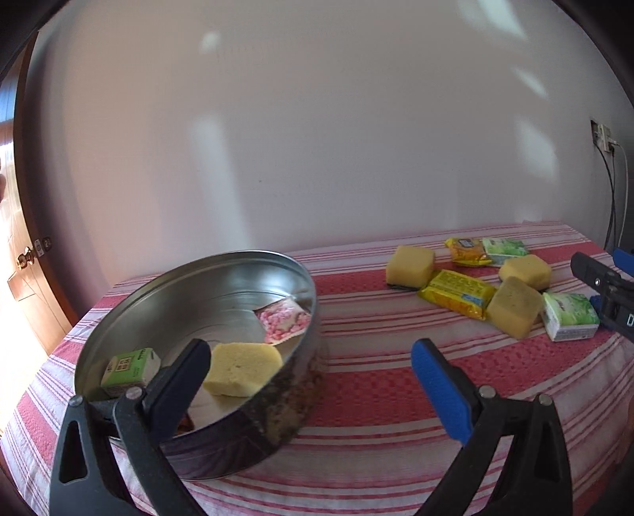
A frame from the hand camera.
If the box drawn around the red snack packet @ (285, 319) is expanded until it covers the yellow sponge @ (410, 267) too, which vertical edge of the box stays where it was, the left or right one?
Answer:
left
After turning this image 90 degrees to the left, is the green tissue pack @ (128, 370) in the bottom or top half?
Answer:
bottom
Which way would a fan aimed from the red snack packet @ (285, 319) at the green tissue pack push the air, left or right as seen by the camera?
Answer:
left
